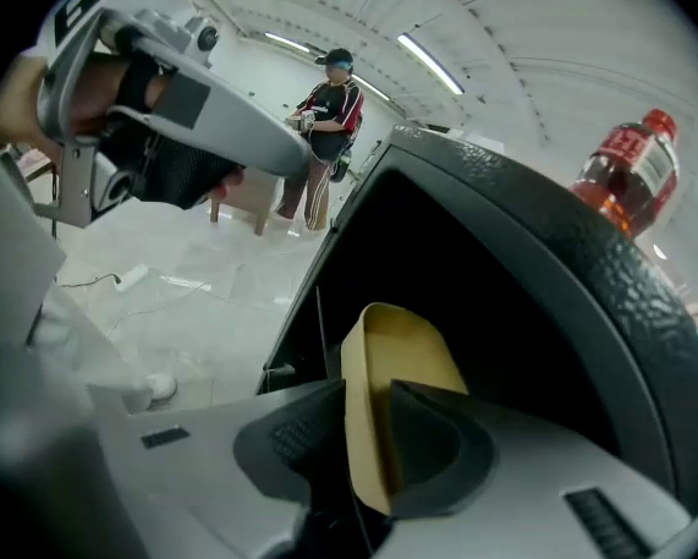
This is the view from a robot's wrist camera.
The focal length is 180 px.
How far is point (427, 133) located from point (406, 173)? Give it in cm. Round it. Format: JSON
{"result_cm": 3}

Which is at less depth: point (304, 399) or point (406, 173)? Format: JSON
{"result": "point (304, 399)"}

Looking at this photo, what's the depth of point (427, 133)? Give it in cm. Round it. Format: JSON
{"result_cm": 10}

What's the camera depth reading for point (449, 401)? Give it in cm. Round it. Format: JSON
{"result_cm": 6}

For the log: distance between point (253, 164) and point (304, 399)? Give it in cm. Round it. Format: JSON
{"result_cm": 11}

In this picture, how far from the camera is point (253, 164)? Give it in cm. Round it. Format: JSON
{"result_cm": 7}

